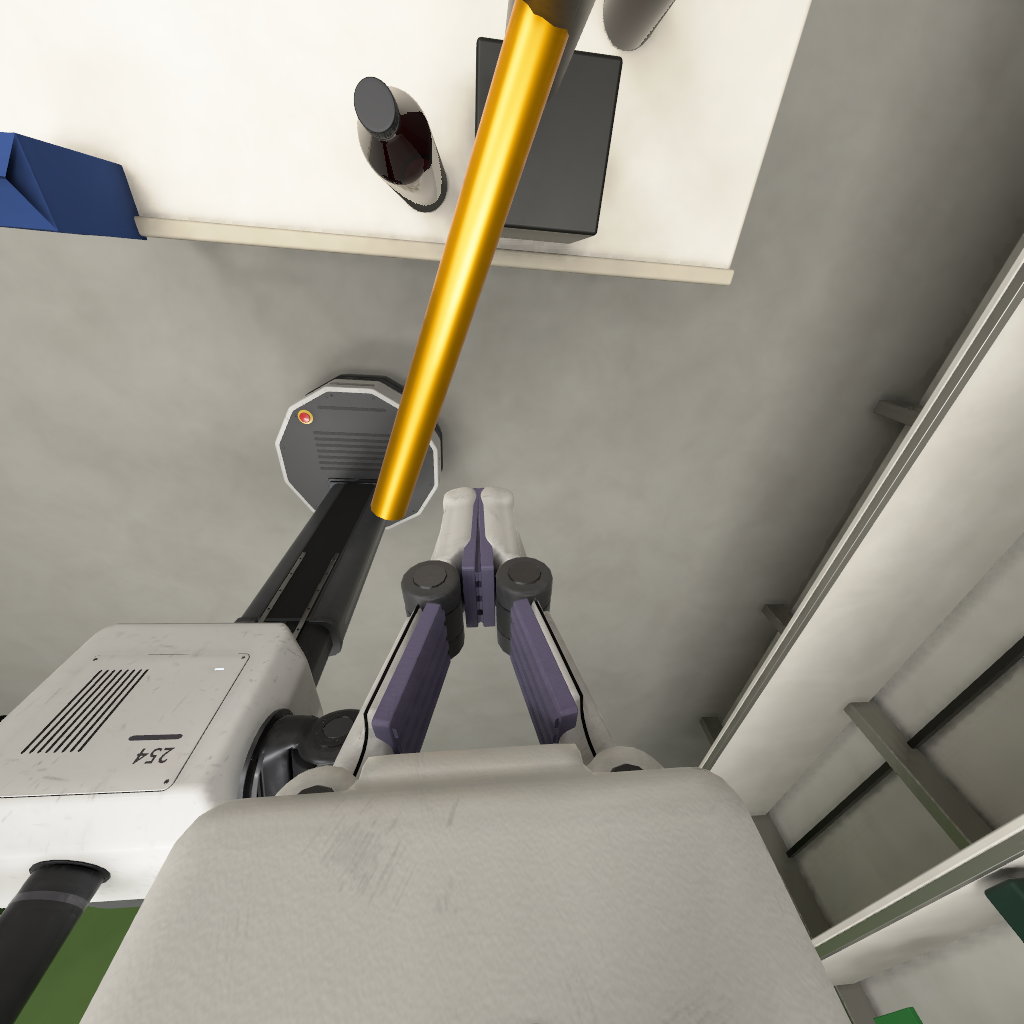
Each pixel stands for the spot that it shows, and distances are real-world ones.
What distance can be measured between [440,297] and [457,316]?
0.058 ft

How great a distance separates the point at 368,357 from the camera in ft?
4.709

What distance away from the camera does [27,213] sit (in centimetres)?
45.6

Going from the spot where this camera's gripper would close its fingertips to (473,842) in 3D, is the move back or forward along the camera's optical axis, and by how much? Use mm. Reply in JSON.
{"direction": "back", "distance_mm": 92}

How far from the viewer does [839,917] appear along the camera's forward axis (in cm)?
191.4

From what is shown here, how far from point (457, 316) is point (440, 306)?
0.014m

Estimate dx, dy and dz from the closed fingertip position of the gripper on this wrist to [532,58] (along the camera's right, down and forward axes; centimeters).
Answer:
(2.4, -28.0, 9.6)

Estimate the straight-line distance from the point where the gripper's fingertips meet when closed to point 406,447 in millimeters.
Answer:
243

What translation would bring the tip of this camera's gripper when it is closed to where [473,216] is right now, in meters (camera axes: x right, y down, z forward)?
(-0.015, -0.214, 0.134)

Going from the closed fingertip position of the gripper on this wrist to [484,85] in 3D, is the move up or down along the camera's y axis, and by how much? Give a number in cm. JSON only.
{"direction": "up", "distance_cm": 47.4}

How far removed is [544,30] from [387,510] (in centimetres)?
35.2

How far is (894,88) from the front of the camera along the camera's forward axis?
115.1 cm

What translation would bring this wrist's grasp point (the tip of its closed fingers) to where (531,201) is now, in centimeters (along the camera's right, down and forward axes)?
(3.5, -39.2, 34.3)

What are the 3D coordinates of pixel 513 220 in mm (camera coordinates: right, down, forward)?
(2, -366, 487)

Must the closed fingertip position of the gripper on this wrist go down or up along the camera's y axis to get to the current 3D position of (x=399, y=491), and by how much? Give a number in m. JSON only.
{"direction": "up", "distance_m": 0.029}

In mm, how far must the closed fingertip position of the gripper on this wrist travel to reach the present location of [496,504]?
14

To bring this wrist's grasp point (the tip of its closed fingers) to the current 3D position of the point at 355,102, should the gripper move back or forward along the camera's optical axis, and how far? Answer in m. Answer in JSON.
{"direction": "forward", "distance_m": 0.183}

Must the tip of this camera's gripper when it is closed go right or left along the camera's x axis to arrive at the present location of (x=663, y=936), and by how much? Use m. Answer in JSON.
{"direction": "right", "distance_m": 0.026}

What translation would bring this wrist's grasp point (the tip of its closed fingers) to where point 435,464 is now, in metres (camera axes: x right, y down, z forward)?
(-0.265, -0.180, 1.268)

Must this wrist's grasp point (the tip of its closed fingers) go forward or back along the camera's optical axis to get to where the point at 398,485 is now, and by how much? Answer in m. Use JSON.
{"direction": "forward", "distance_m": 0.238}
